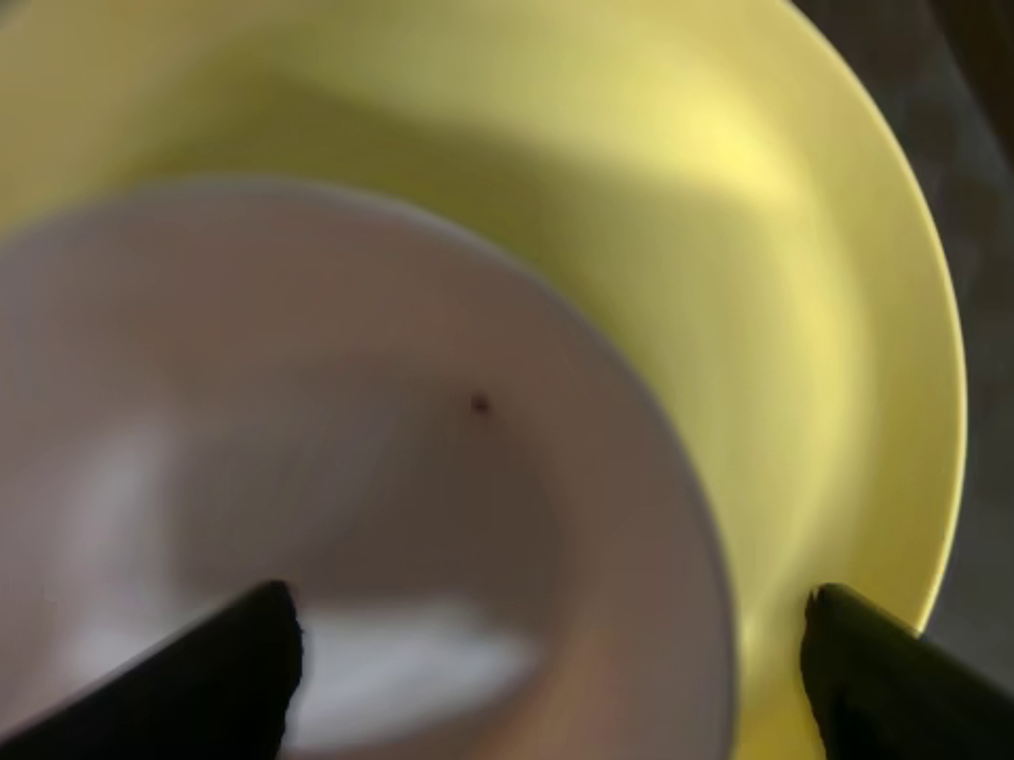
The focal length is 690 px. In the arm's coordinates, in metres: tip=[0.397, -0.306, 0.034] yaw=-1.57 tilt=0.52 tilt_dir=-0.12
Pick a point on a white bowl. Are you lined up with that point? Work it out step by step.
White bowl: pixel (286, 465)
Going straight down, the gripper lands at: (529, 588)
Offset right in the picture ≈ -0.040 m
Offset up in the picture ≈ 0.020 m
Picture right, in the arm's axes = (cos(yaw), sin(yaw)) = (cos(-1.57), sin(-1.57)) = (0.001, -1.000)
Picture up, in the arm's axes = (-sin(yaw), cos(yaw)) = (1.000, 0.001)
Move = offset right × picture right + offset up × picture up = -0.040 × (0.001, -1.000) + 0.020 × (1.000, 0.001) = (0.020, 0.040) m
Target = tip + move = (0.397, -0.306) + (0.020, 0.040) = (0.417, -0.266) m
Length of the move = √(0.020² + 0.040²) = 0.045 m
Lined up (within 0.02 m)? 0.045 ≥ 0.02, so no
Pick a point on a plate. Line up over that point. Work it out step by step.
Plate: pixel (750, 275)
Going straight down, the gripper lands at: (529, 588)
Offset right in the picture ≈ 0.042 m
Offset up in the picture ≈ 0.056 m
Picture right, in the arm's axes = (cos(yaw), sin(yaw)) = (cos(-1.57), sin(-1.57)) = (0.001, -1.000)
Picture up, in the arm's axes = (-sin(yaw), cos(yaw)) = (1.000, 0.001)
Move = offset right × picture right + offset up × picture up = 0.042 × (0.001, -1.000) + 0.056 × (1.000, 0.001) = (0.056, -0.042) m
Target = tip + move = (0.397, -0.306) + (0.056, -0.042) = (0.453, -0.348) m
Length of the move = √(0.056² + (-0.042)²) = 0.070 m
Lined up before moving (within 0.02 m)? 0.070 ≥ 0.02, so no
